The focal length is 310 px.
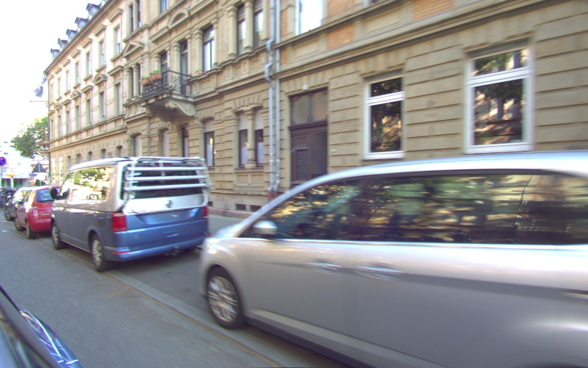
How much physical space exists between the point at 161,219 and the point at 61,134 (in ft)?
97.6

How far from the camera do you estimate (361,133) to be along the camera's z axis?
7.99m

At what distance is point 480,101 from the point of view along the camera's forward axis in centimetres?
687

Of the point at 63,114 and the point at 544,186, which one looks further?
the point at 63,114

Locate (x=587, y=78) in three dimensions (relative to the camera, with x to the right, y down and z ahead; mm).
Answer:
(5031, -1719, 5154)

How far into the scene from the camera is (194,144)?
517 inches

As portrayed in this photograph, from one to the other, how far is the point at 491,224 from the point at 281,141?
24.4ft

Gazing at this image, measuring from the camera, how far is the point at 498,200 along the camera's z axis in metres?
1.65

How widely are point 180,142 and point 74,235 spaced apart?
8850 mm

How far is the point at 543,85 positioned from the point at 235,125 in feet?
28.8

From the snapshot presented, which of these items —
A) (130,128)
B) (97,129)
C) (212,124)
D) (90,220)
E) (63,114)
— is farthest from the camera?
(63,114)

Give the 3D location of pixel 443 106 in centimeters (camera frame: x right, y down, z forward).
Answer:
(336, -162, 665)

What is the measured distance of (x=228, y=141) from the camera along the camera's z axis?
1144 cm

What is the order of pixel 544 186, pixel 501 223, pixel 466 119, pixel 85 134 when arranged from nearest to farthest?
1. pixel 544 186
2. pixel 501 223
3. pixel 466 119
4. pixel 85 134

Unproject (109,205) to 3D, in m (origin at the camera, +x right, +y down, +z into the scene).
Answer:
(-2.83, 0.34, 4.82)

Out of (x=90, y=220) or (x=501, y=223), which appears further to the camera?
(x=90, y=220)

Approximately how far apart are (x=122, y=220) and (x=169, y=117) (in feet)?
34.2

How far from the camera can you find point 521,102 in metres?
9.75

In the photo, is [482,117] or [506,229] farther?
[482,117]

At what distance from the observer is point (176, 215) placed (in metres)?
5.47

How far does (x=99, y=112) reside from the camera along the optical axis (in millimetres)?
21309

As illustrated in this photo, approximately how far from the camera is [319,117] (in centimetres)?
909

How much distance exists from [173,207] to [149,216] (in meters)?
0.40
